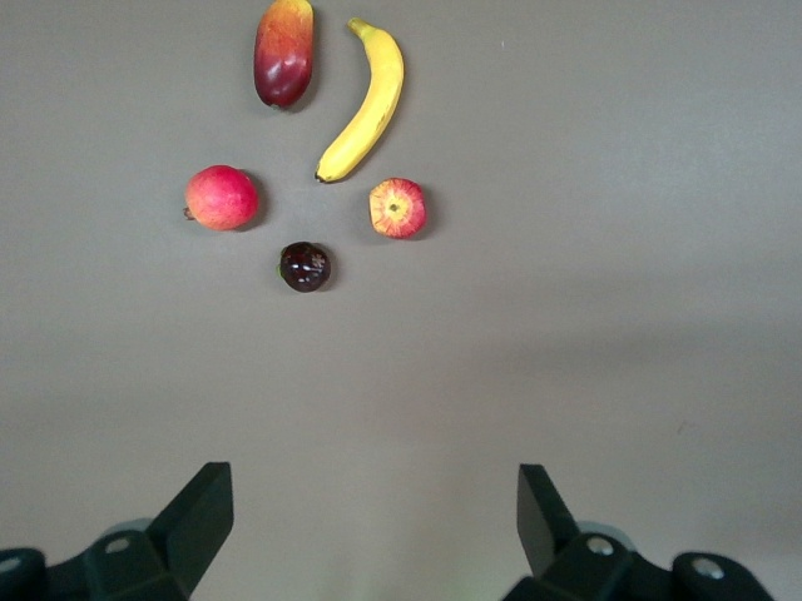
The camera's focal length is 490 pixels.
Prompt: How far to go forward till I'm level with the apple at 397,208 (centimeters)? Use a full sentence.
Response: Ignoring sideways offset, the apple at 397,208 is ahead of the fingertips along the gripper's axis by 39.0 centimeters.

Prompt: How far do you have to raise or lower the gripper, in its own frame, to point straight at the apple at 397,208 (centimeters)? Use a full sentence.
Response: The up/down move of the end effector in its own frame that lines it up with the apple at 397,208 is 13.7 centimeters up.

